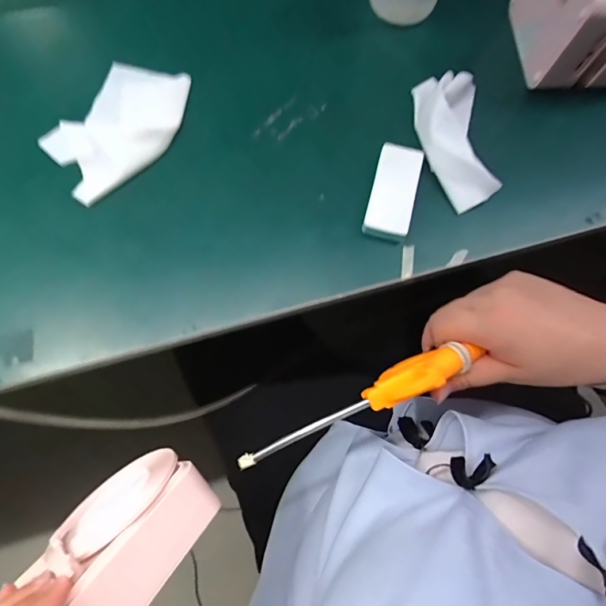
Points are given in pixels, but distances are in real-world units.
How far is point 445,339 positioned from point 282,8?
0.480m

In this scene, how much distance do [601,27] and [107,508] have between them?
545 mm

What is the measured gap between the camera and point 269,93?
637 millimetres

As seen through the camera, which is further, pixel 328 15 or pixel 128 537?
pixel 328 15

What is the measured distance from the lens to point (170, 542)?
10.71 inches

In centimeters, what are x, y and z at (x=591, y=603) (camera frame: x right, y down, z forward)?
(13.3, 13.8, 18.3)

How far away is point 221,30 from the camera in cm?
60.7

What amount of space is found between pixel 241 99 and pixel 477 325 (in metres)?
0.593

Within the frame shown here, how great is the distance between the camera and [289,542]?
1.294 feet

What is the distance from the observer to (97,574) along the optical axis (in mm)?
240

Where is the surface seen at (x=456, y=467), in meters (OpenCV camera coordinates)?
(0.105, 0.112, 0.273)

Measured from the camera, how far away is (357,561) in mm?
259

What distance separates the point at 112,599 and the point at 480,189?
0.423 m

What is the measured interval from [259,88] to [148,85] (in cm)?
28.2

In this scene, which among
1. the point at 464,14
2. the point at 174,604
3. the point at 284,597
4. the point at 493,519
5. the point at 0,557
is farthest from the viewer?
the point at 0,557

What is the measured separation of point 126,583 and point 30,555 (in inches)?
40.88

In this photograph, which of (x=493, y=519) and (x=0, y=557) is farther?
(x=0, y=557)

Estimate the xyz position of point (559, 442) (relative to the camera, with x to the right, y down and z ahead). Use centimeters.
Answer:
(17.6, 9.6, 27.4)

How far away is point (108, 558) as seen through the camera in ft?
0.812

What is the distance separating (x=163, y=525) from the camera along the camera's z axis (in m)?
0.275

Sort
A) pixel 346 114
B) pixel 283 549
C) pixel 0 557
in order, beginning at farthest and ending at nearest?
pixel 0 557 → pixel 346 114 → pixel 283 549

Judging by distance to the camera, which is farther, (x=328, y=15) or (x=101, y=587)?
(x=328, y=15)

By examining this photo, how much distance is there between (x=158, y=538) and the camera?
10.59 inches
